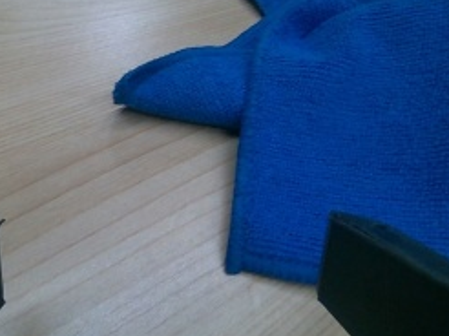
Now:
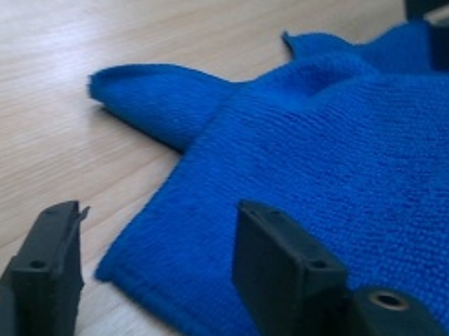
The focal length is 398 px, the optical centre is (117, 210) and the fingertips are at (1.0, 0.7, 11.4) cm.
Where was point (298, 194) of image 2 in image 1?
[353, 132]
